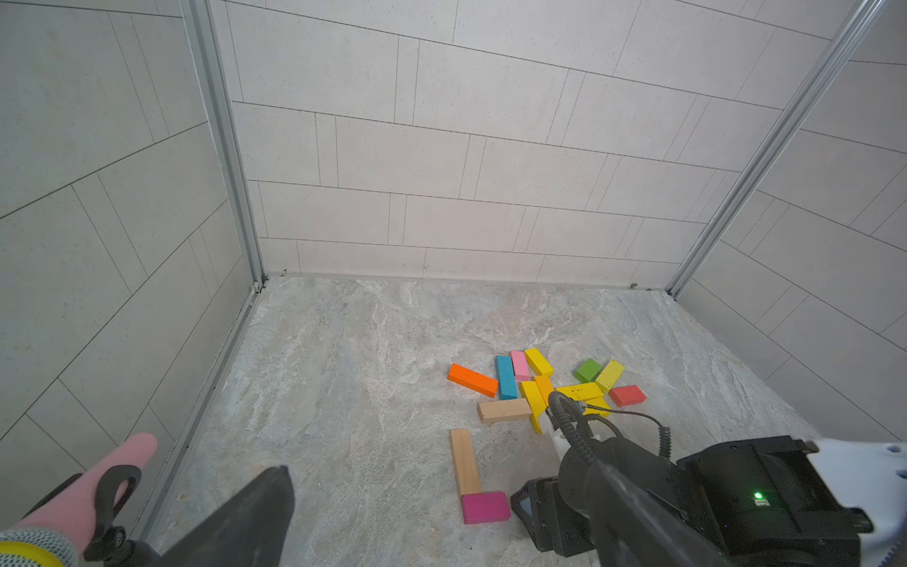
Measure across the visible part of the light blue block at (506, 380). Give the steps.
Real size ≈ 8.2 cm
Edges: (504, 355), (509, 399)
Apparent size = √((509 - 504)² + (399 - 355)²) = 44 px
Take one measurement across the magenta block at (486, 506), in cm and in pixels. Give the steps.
Real size ≈ 6.1 cm
Edges: (462, 509), (508, 505)
Apparent size = √((508 - 462)² + (509 - 505)²) = 46 px
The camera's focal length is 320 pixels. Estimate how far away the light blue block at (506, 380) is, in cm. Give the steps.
Depth = focal length · real size / apparent size = 320 · 8.2 / 44 = 59.6 cm
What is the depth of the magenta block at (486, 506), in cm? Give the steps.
Depth = focal length · real size / apparent size = 320 · 6.1 / 46 = 42.4 cm
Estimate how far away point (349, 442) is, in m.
0.446
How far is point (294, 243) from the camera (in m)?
0.704
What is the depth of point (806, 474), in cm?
20.8
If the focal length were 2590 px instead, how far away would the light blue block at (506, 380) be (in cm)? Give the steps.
Depth = focal length · real size / apparent size = 2590 · 8.2 / 44 = 482.7 cm
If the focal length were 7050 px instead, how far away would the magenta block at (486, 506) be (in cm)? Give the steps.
Depth = focal length · real size / apparent size = 7050 · 6.1 / 46 = 934.9 cm
